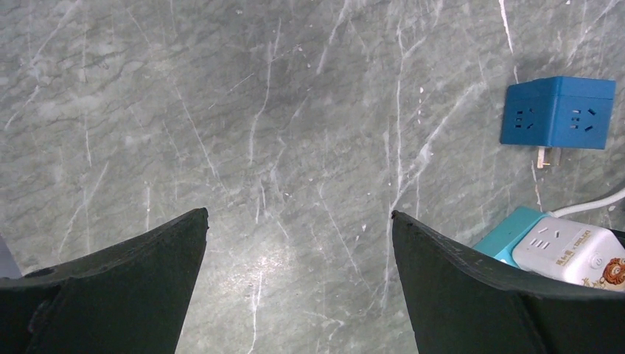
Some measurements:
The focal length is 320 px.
Question: If I poke the right side of the teal power strip, as seen in the image, does it move closer to the power button seen at column 595, row 259?
Answer: No.

Question: Held up as a printed transparency and seen from its reverse side, which side of the teal power strip would the power button seen at column 595, row 259 be on, left or right?
Answer: Left.

Question: If the photo were flipped vertically, which side would the blue cube plug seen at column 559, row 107 be on, left or right?
Answer: Right.

Question: Because of the blue cube plug, which side of the frame is the safe lane, left or right?
Answer: Left.

